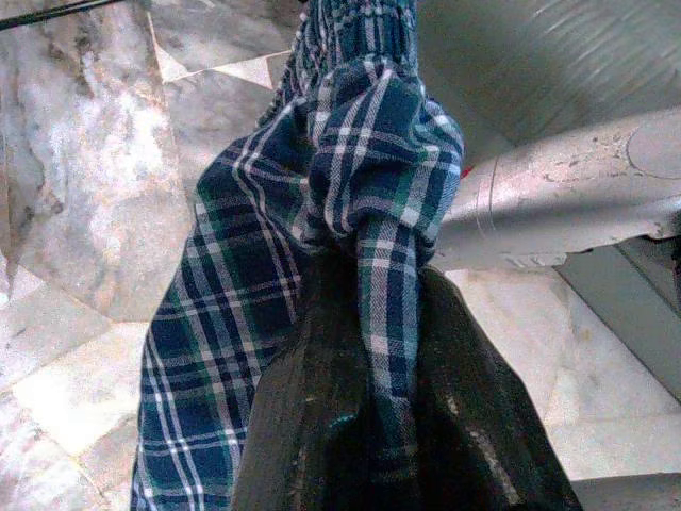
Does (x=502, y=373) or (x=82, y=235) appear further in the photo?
(x=82, y=235)

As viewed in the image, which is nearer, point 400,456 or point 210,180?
point 400,456

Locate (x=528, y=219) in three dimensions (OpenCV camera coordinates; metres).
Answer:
(0.142, -0.027, 0.329)

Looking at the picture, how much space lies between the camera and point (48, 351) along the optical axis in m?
0.72

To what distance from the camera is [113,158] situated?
0.88 meters

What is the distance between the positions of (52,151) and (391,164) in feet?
3.27

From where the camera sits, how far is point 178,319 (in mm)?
119

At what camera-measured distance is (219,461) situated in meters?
0.11

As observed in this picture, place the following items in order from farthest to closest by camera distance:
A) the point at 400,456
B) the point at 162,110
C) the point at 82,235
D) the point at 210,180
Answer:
1. the point at 162,110
2. the point at 82,235
3. the point at 210,180
4. the point at 400,456

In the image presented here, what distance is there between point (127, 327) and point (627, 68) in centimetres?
95.8

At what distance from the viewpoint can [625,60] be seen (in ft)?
2.29

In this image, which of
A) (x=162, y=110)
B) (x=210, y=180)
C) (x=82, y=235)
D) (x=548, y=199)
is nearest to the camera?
(x=210, y=180)

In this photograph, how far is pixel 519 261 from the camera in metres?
0.37

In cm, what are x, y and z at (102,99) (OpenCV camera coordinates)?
(-52.4, -33.6, 92.6)

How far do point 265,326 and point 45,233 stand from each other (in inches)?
34.13

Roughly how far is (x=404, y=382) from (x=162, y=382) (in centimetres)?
8.5

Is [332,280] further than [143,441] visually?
No

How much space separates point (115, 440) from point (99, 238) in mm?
363

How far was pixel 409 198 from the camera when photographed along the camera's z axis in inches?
2.80

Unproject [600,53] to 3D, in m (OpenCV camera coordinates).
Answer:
(0.424, -0.332, 0.705)

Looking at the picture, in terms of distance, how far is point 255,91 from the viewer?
3.407 ft

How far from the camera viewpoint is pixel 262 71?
106.6 cm

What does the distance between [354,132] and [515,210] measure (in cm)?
28.9
